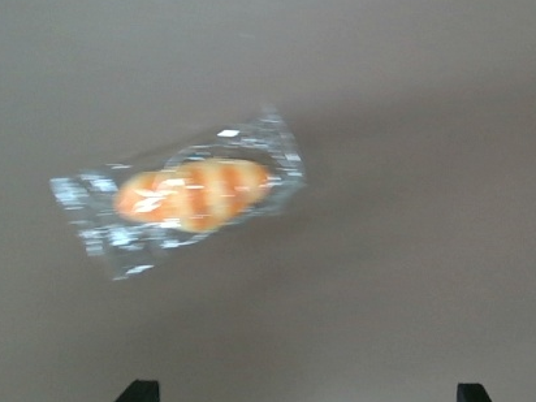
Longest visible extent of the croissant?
About 14.1cm, I think.
